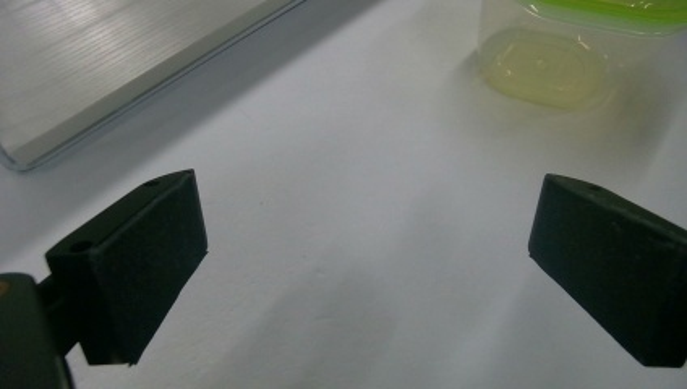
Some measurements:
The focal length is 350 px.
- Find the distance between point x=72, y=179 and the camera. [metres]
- I'd estimate 0.171 metres.
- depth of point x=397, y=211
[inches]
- Approximately 6.2 inches.
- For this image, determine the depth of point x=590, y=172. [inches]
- I'd estimate 6.6 inches.
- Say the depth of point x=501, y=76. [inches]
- Its depth is about 8.0 inches.
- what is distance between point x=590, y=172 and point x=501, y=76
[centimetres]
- Roughly 7.3 centimetres.
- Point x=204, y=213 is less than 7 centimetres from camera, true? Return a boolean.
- False
